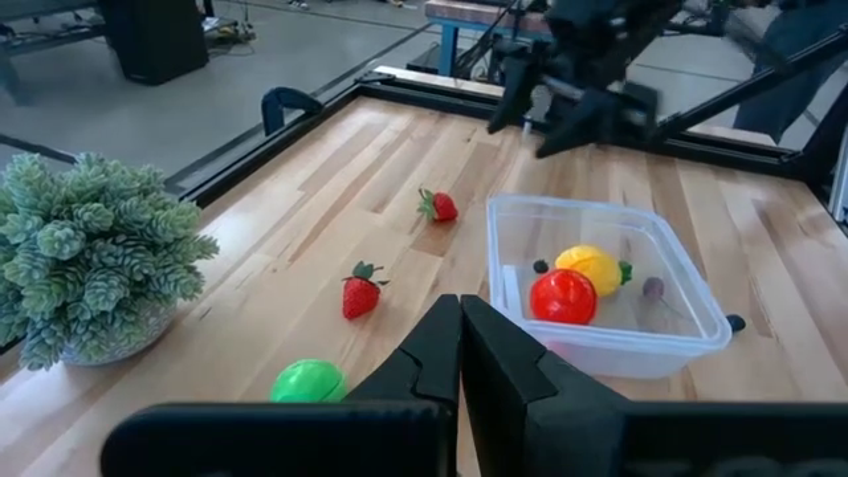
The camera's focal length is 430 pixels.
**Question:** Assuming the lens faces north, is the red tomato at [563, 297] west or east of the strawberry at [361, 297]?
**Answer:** east

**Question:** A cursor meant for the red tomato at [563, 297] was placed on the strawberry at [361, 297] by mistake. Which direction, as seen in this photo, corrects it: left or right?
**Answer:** right

